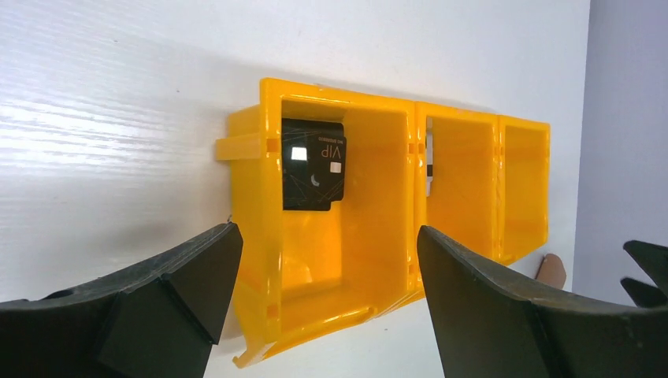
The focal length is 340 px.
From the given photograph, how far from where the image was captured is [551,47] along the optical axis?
565 mm

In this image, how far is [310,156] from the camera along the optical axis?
0.270m

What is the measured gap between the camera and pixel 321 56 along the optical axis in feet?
0.936

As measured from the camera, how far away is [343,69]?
0.300 m

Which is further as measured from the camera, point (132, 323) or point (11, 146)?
point (11, 146)

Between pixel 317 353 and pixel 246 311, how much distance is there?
0.113 metres

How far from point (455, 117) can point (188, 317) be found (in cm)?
24.5

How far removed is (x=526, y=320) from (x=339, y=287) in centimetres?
24.6

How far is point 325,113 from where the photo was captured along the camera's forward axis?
230 millimetres

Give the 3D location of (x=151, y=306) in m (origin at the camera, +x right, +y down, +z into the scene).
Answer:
(-0.044, 0.027, 0.080)

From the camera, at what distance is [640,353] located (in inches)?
1.65

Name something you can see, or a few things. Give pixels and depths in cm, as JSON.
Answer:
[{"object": "black card", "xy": [313, 164], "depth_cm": 27.3}, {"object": "tray", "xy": [386, 236], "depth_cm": 26.6}]

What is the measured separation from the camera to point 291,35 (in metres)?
0.268

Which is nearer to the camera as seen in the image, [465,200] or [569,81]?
[465,200]

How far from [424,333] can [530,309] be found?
36.3 centimetres

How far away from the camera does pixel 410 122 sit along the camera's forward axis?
9.60 inches

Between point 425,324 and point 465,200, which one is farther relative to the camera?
point 425,324

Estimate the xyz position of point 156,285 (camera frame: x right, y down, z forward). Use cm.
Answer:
(-4.4, 2.3, 8.3)
